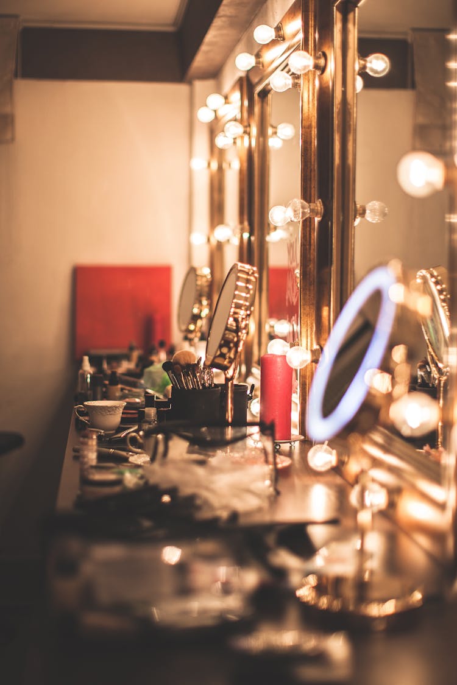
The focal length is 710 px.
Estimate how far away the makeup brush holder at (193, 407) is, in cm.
185.2
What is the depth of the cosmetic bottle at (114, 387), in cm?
265.2
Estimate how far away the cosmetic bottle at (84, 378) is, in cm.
298.8
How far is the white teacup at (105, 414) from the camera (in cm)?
202.5
